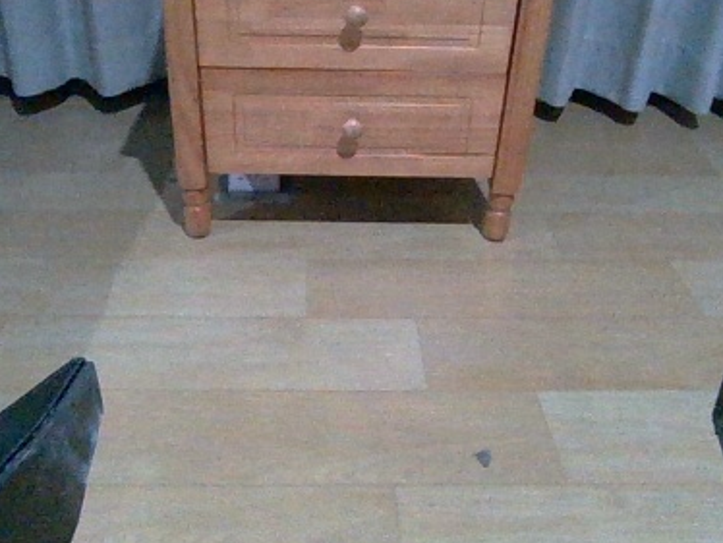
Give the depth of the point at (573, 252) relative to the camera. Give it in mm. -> 1083
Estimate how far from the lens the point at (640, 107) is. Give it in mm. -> 1359
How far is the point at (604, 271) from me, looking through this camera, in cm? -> 104.7
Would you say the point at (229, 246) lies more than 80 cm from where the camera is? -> yes
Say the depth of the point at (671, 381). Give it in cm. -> 85.3
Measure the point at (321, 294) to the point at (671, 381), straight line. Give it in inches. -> 16.4
